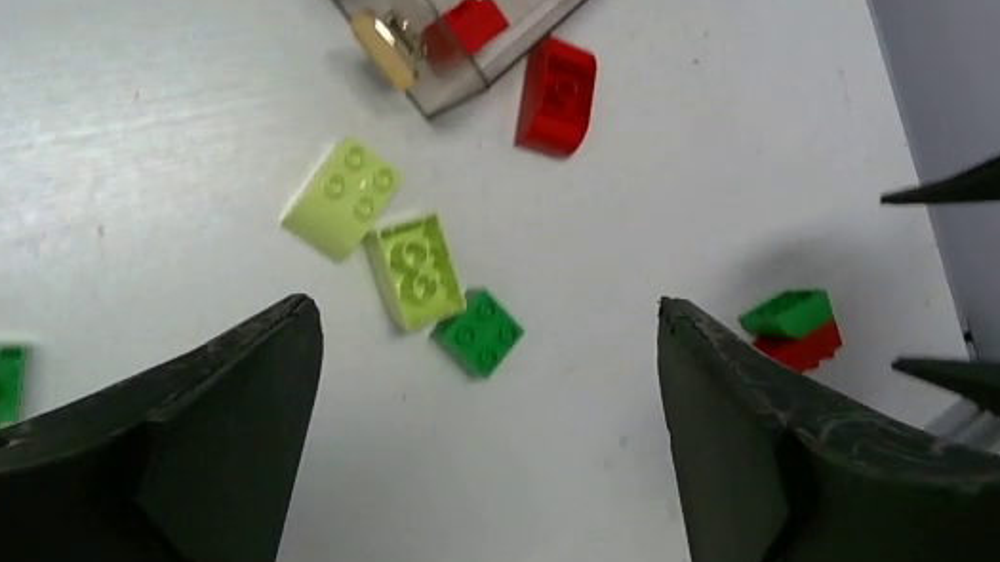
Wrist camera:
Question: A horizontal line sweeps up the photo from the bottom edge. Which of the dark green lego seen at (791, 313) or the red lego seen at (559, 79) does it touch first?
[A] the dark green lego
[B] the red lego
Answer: A

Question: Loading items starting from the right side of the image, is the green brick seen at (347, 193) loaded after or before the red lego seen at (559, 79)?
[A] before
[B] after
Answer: B

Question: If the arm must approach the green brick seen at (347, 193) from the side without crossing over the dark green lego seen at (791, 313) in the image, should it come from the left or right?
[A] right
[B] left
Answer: B

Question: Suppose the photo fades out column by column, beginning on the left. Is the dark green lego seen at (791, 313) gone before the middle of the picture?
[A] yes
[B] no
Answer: B

